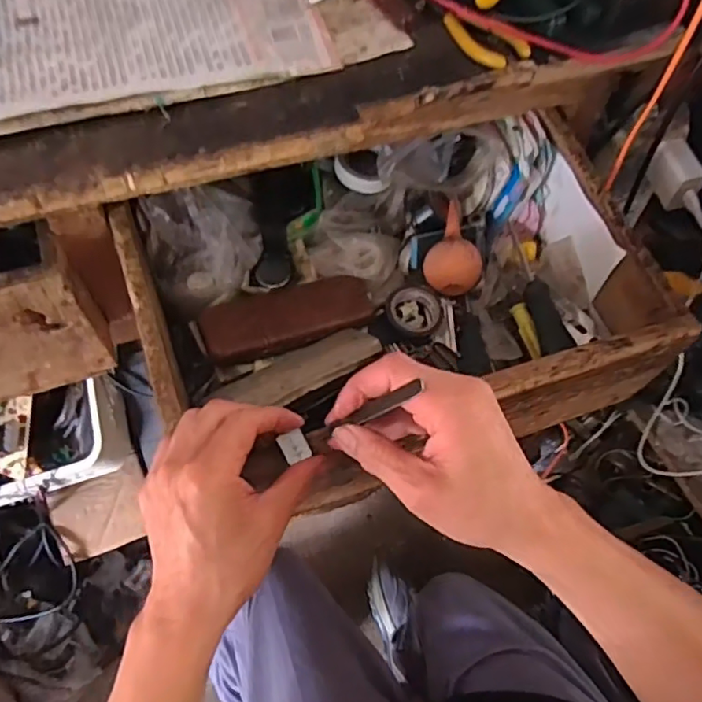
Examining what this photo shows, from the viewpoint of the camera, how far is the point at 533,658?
0.519 meters

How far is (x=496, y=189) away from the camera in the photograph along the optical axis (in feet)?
1.957

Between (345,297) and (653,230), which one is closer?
(345,297)

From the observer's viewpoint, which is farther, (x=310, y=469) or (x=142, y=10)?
(x=142, y=10)

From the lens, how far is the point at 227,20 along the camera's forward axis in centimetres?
46.2

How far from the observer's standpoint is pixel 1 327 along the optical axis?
45.6 cm

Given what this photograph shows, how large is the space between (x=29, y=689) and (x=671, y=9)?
3.693ft

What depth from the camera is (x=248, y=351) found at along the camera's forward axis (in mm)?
505

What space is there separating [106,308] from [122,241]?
112 millimetres

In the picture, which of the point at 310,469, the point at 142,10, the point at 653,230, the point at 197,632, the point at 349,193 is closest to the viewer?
the point at 197,632

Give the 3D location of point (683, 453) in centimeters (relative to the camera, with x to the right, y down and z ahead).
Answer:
(39.4, 12.6, 69.7)

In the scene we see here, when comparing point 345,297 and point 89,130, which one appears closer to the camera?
point 89,130

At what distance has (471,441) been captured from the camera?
312 millimetres

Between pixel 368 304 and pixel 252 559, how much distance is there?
26.5cm

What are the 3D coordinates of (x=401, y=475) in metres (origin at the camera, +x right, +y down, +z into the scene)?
(0.028, 0.070, 0.319)

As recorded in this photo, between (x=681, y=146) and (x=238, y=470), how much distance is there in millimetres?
515

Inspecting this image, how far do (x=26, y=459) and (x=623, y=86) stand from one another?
0.834 meters

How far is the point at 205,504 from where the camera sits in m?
0.318

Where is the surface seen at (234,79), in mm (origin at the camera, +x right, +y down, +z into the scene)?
(-79, -181, 434)

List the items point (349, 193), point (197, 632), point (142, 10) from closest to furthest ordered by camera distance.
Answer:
point (197, 632) → point (142, 10) → point (349, 193)

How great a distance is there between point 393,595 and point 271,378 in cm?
60.6

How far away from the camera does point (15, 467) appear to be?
80.8cm

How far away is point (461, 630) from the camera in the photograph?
0.542 m
